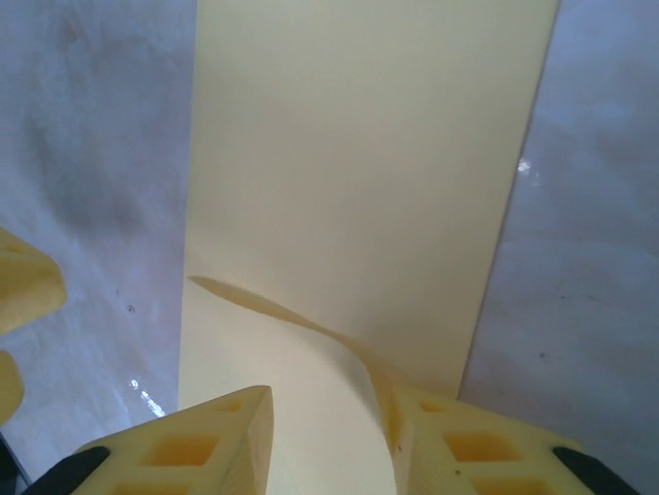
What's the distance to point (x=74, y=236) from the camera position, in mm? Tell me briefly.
About 171 mm from the camera.

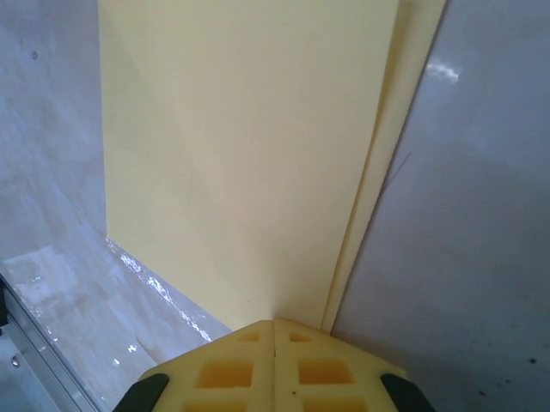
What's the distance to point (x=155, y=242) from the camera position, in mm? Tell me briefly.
About 113 mm from the camera.

